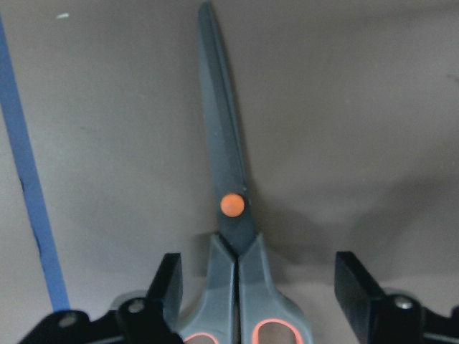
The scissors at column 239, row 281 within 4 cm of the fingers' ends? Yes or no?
Yes.
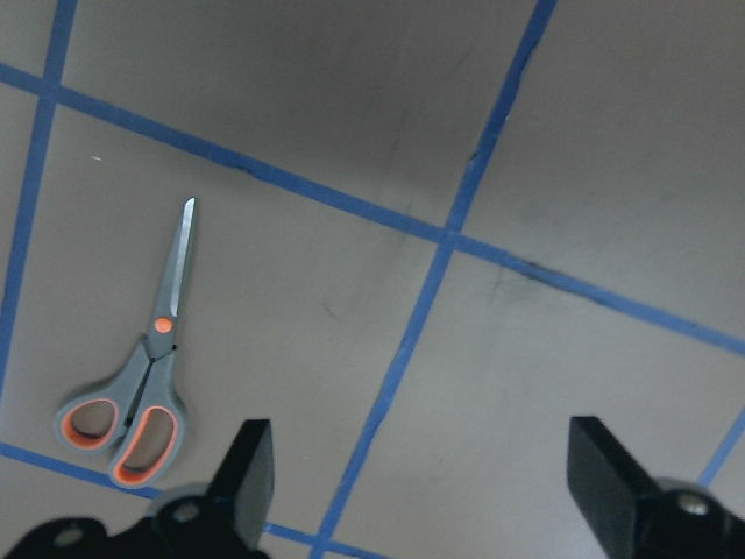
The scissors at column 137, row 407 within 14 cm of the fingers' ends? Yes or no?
No.
